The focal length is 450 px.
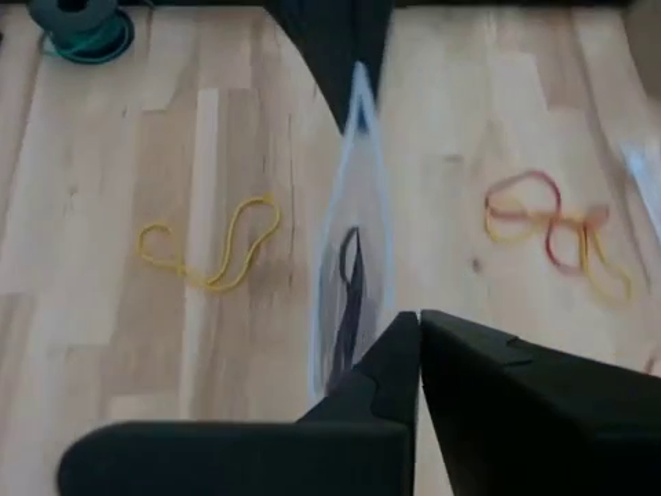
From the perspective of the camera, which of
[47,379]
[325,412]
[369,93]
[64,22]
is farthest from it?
[64,22]

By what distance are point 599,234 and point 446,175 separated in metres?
0.13

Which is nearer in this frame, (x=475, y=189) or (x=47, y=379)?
(x=47, y=379)

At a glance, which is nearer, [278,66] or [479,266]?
[479,266]

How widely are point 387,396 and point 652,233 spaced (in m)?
0.38

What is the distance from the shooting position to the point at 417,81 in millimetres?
400

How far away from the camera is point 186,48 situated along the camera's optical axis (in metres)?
0.41

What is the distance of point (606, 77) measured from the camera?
1.320 ft

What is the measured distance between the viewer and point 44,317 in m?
0.33

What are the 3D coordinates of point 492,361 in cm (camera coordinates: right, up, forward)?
(2.4, -1.7, 6.5)

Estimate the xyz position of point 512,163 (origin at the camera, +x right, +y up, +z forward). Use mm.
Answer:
(157, 73, 369)

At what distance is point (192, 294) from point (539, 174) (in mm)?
294

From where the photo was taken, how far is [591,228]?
0.35m

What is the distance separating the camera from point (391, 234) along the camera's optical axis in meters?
0.35

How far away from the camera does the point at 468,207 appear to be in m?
0.35

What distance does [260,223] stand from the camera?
35.0 centimetres

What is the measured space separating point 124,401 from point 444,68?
1.224ft
